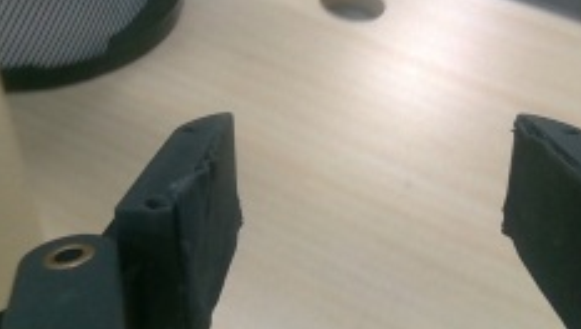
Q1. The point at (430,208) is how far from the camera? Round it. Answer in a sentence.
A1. It's about 0.28 metres away.

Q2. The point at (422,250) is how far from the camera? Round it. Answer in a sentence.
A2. It's about 0.26 metres away.

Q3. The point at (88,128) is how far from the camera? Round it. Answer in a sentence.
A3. It's about 0.30 metres away.

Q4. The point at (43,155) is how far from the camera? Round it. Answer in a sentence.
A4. It's about 0.28 metres away.

